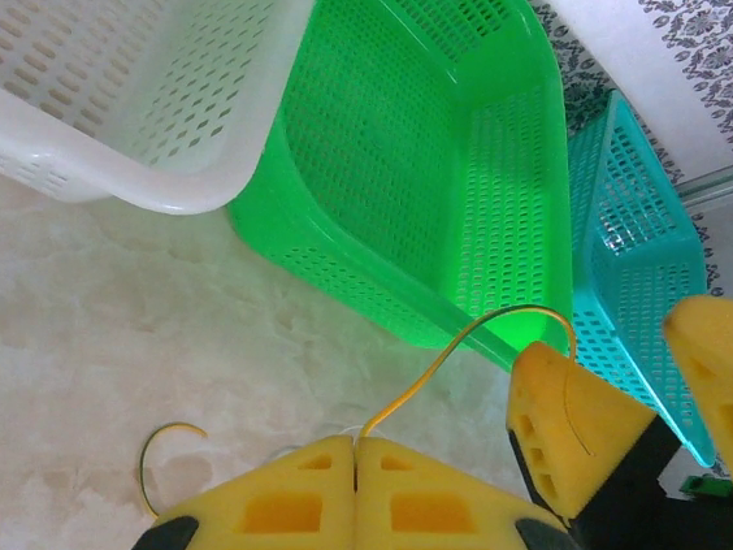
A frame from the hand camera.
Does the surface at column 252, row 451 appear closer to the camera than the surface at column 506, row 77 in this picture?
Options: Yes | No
Yes
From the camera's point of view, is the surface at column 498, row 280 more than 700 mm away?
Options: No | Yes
No
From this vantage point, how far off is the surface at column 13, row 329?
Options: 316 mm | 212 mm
212 mm
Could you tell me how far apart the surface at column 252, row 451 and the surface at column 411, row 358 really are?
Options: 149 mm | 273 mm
149 mm
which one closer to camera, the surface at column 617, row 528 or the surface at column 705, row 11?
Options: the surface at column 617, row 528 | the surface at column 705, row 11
the surface at column 617, row 528
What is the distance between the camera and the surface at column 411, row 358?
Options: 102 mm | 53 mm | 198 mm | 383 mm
383 mm
